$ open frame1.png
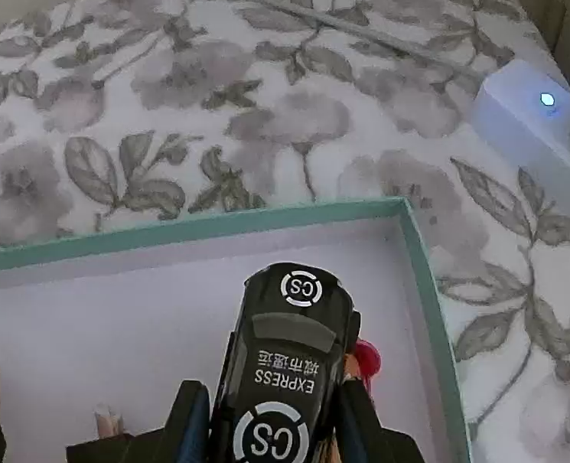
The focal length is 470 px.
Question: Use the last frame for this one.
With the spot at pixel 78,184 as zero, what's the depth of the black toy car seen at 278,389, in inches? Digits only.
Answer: -5.3

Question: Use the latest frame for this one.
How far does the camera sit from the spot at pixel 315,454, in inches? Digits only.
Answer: 4.1

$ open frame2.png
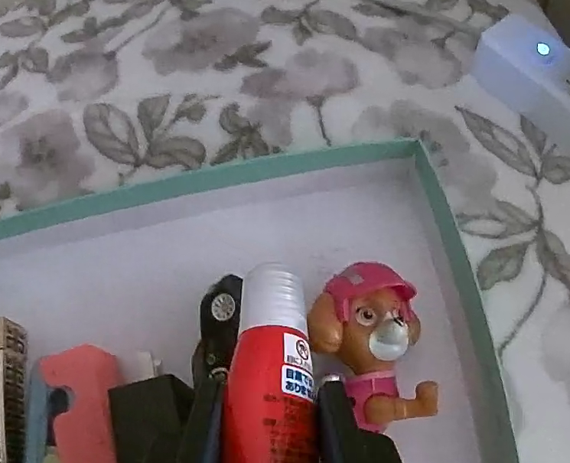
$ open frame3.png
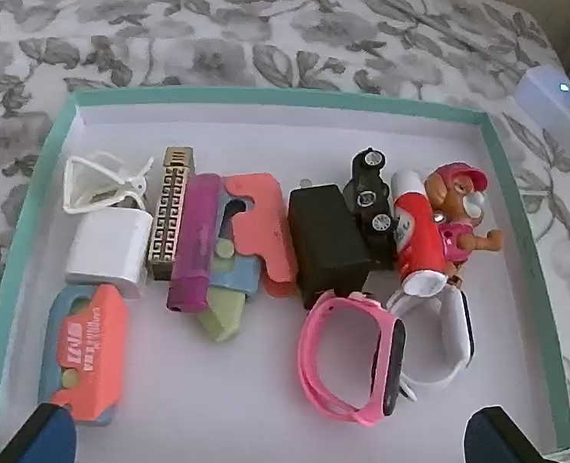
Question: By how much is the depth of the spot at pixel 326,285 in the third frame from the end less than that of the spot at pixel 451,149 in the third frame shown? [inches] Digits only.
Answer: 7.6

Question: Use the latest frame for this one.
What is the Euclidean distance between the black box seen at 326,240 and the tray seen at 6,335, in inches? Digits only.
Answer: 6.7

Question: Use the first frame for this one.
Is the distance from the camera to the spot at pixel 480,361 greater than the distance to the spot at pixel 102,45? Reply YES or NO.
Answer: NO

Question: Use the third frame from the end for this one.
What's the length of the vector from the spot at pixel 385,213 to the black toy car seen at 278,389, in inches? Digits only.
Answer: 4.4

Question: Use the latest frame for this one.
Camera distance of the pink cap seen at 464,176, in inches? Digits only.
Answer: 10.6

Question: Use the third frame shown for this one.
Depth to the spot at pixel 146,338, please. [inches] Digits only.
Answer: 9.2

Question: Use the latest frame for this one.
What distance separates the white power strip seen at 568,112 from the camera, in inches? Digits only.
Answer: 13.1

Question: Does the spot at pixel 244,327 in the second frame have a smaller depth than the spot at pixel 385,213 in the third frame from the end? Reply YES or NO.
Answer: YES

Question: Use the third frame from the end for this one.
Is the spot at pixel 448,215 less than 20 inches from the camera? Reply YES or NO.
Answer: YES

